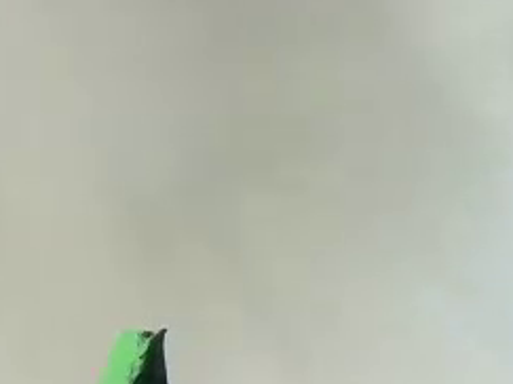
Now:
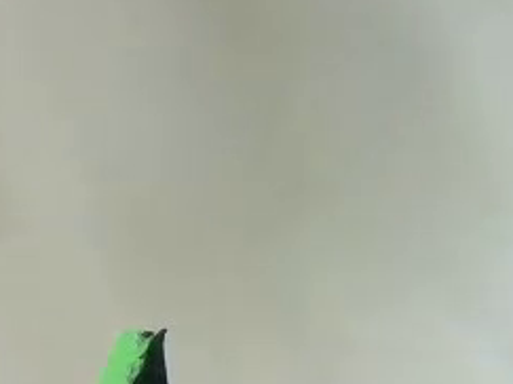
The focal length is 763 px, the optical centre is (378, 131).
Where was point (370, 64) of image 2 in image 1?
[319, 22]
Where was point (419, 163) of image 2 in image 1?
[370, 119]
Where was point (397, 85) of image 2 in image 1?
[347, 42]
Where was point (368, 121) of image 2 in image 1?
[319, 79]
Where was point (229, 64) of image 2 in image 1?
[181, 28]
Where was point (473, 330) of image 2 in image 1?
[432, 285]
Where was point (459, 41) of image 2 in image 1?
out of view
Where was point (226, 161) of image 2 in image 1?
[181, 123]
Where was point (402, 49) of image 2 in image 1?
[350, 7]
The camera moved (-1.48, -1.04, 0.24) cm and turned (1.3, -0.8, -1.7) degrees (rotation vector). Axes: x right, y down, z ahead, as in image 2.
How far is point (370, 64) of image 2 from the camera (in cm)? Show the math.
Same point in image 1: (319, 22)
Lens distortion: small
Without the rotation = (319, 22) rotated by (-1.3, 0.8, 1.7) degrees = (333, 38)
Disparity in x = 333 - 370 = -37 px
Pixels from centre = 333 - 378 = -45 px
Depth = (focal length * move right - pixels from centre * move ahead) / disparity = (763 * (-1.48) - (-45) * 0.24) / (-37) = (-1129.24 - (-10.8)) / (-37) = -1118.44 / (-37) = 30.2 cm
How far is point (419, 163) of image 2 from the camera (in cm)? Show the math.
Same point in image 1: (370, 119)
Lens distortion: small
Without the rotation = (370, 119) rotated by (-1.3, 0.8, 1.7) degrees = (381, 136)
Disparity in x = 381 - 419 = -38 px
Pixels from centre = 381 - 378 = 3 px
Depth = (focal length * move right - pixels from centre * move ahead) / disparity = (763 * (-1.48) - 3 * 0.24) / (-38) = (-1129.24 - 0.72) / (-38) = -1129.96 / (-38) = 29.7 cm
